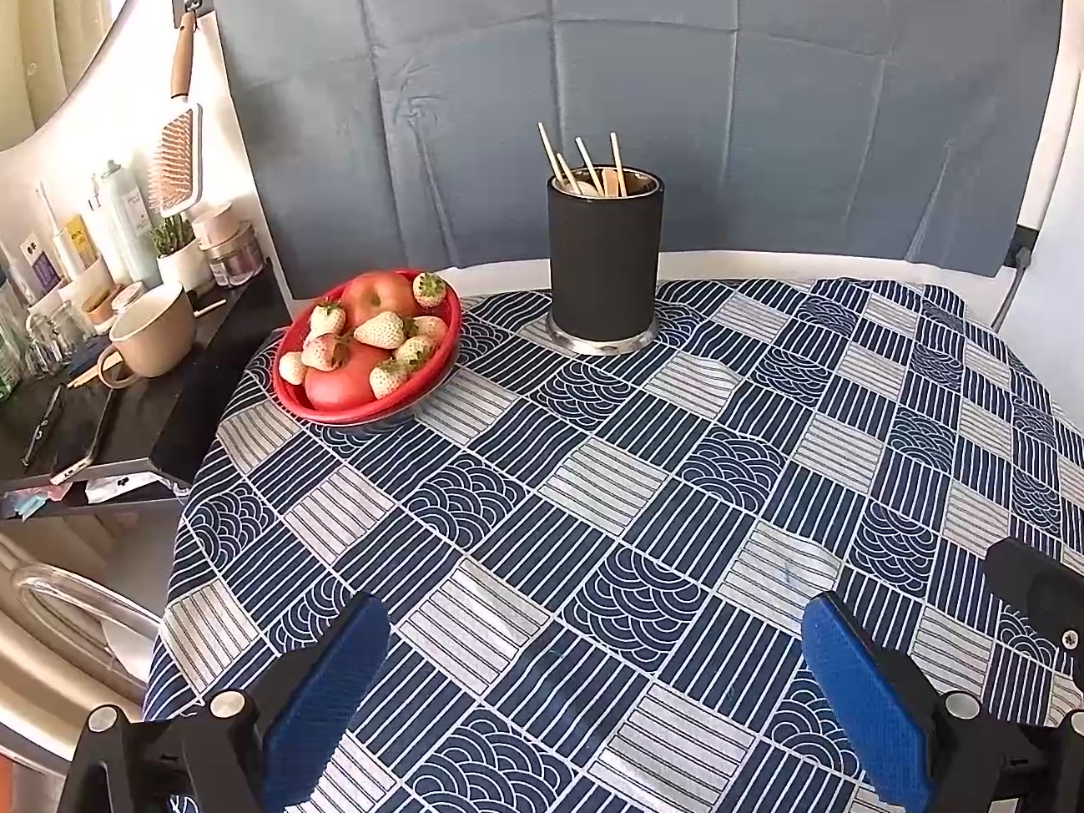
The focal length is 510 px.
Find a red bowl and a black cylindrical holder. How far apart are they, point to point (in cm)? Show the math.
Red bowl: pixel (448, 310), depth: about 42.7 cm
Black cylindrical holder: pixel (601, 242), depth: about 42.1 cm
Difference in the image plane: about 14.6 cm
Depth difference = 42.7 - 42.1 = 0.6 cm
Straight-line distance = sqrt(difference in the image plane^2 + depth difference^2) = sqrt(14.6^2 + 0.6^2) = 14.6 cm
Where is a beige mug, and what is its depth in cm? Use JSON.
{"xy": [169, 332], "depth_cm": 37.6}
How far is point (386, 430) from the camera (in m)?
0.421
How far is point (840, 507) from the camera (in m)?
0.378
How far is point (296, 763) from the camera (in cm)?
6.4
